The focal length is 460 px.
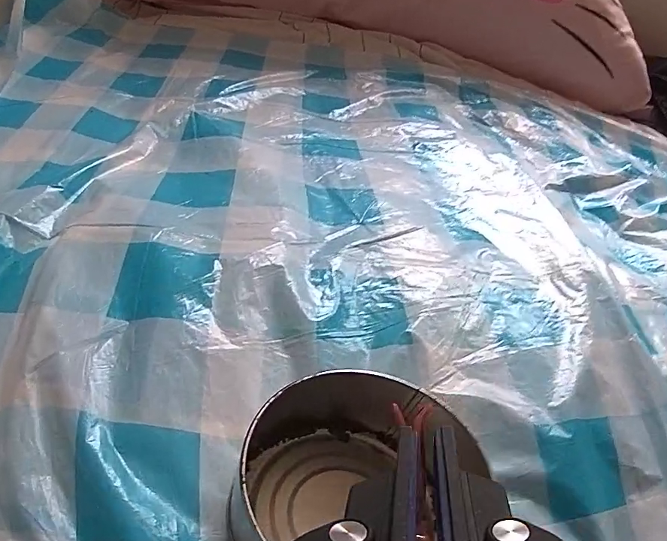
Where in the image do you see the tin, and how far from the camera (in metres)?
(286, 497), 0.177 metres

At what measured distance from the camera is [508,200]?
40.4 cm

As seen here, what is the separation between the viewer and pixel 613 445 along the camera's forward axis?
0.706 feet

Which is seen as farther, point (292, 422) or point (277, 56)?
point (277, 56)

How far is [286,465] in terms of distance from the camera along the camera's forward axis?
18.7cm

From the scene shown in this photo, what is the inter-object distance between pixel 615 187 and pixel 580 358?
1.290ft

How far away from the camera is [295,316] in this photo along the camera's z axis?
0.809 ft

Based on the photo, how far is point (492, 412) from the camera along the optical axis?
22.5cm

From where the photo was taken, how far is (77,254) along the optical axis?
0.238 m

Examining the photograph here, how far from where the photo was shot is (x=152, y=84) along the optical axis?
0.472m

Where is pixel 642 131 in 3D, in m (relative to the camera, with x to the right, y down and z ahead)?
(0.578, -0.293, 0.725)

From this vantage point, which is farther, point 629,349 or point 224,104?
point 224,104

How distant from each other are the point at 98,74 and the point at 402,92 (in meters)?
0.383

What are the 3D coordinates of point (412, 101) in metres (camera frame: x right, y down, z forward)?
(0.094, -0.219, 0.563)

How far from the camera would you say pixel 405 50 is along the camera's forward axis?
27.00 inches

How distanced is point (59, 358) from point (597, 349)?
30.9 cm

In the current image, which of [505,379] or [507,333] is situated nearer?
[505,379]

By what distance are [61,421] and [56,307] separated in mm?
65
